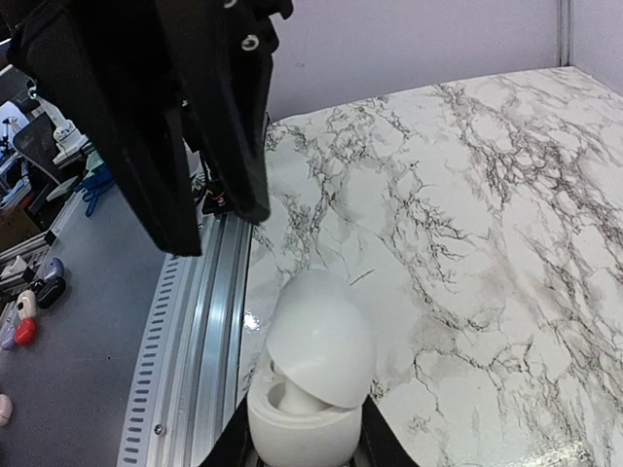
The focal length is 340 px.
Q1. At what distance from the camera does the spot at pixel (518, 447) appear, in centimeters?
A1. 16.7 centimeters

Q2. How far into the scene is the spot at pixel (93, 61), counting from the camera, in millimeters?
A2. 67 millimeters

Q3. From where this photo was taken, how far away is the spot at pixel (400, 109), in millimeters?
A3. 538 millimeters

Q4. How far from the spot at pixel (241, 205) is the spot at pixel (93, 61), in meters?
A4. 0.056 meters

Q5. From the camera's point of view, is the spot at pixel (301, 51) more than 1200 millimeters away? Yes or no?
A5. no

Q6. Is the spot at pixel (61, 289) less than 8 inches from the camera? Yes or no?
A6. no

